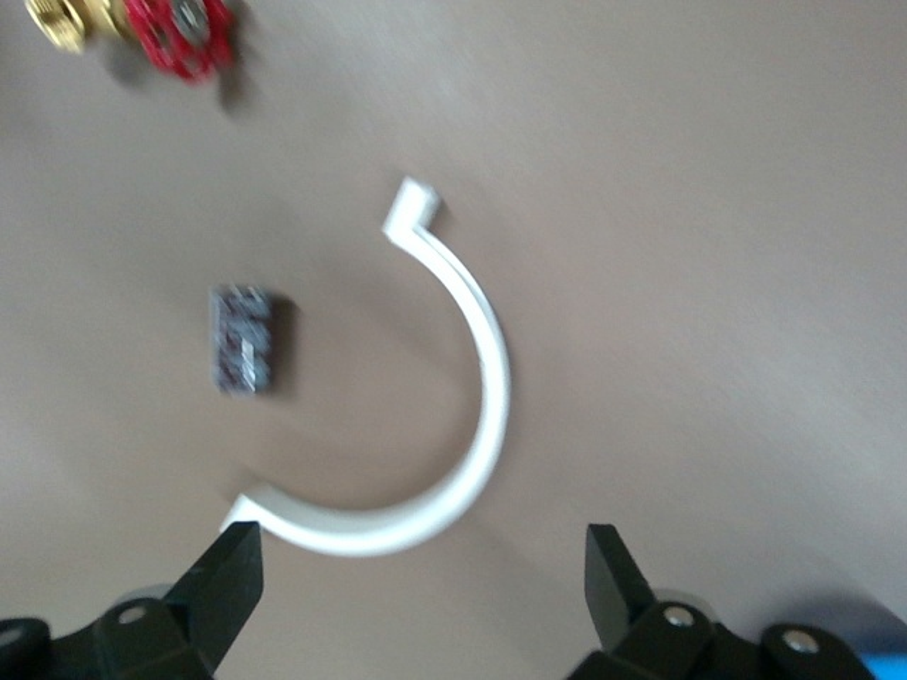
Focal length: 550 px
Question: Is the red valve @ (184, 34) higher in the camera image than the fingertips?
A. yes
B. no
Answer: A.

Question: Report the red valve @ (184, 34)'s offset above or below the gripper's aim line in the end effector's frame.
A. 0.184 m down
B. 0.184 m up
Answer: B.

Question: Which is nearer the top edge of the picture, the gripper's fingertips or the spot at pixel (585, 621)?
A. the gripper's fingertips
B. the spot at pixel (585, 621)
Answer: A.

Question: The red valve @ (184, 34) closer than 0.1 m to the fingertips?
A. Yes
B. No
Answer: B.

